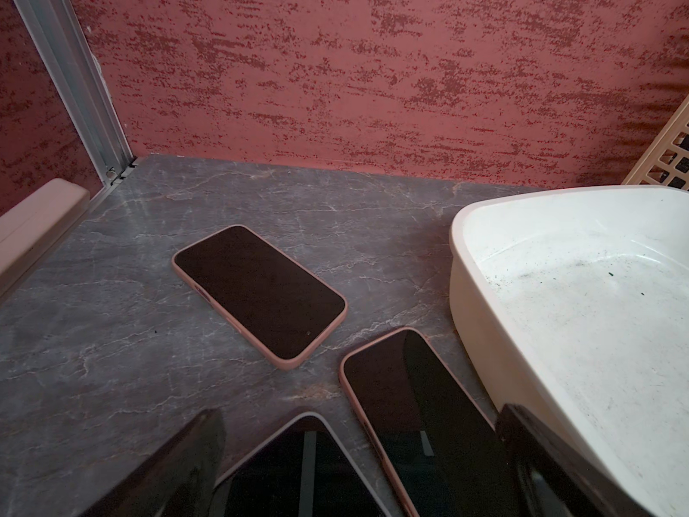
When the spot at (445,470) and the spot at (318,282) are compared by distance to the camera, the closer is the spot at (445,470).
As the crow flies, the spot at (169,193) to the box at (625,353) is 47.7 cm.
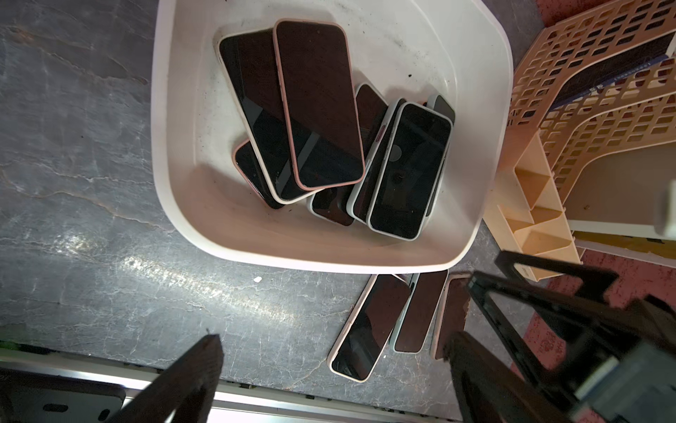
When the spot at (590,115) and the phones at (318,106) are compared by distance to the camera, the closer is the phones at (318,106).
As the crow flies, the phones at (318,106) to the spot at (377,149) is 9.1 cm.
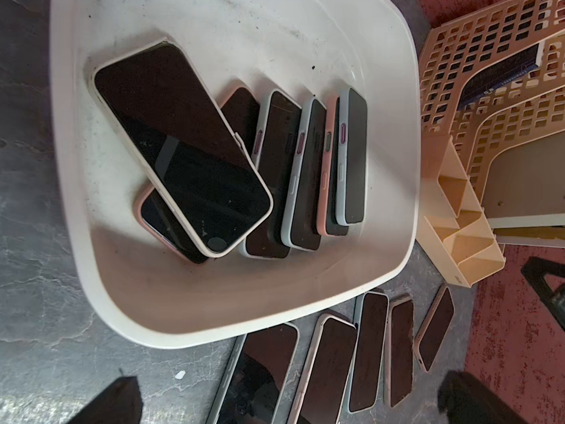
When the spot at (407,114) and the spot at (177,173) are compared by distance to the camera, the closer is the spot at (177,173).
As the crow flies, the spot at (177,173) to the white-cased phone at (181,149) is 1.7 cm.
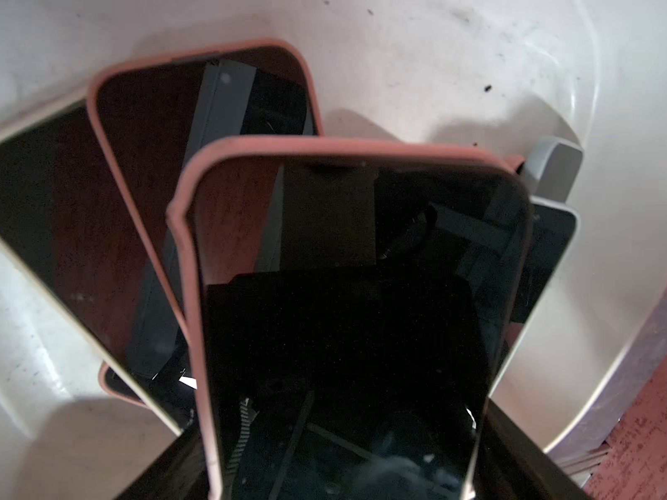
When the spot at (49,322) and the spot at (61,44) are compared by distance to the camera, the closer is the spot at (61,44).
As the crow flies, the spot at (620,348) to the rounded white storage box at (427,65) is 21.6 cm.
